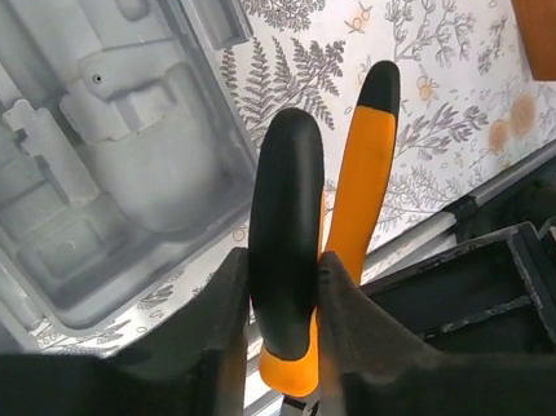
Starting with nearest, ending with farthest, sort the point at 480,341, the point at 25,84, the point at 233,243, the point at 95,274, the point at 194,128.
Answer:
the point at 480,341, the point at 25,84, the point at 95,274, the point at 194,128, the point at 233,243

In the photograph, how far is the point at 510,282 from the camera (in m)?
0.17

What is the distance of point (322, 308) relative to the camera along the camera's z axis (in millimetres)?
114

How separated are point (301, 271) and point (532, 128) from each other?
0.40 metres

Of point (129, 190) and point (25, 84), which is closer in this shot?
point (25, 84)

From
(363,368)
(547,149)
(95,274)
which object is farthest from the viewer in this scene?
(547,149)

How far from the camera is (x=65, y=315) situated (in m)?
0.22

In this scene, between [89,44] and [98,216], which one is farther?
[98,216]

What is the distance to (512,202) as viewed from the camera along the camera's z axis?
1.421ft

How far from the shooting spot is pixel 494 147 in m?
0.42

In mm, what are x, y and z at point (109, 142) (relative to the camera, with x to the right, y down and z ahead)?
(-76, -29, 228)

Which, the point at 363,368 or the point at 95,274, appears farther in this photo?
the point at 95,274

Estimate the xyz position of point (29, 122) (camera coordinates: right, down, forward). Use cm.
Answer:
(-9.8, -3.4, 20.0)

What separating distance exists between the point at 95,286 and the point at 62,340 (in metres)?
0.04

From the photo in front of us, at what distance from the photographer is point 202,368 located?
7.2cm

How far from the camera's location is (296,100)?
0.29 metres

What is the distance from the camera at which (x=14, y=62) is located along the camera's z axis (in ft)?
0.66

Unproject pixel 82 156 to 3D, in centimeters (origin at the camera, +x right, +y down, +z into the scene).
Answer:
(-8.5, -2.2, 22.2)

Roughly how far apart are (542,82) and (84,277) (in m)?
0.42

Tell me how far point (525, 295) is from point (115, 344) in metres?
0.19

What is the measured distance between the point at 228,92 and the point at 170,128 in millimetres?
33

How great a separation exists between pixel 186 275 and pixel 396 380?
23.7 cm

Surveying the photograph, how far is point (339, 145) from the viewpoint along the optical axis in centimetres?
31.7
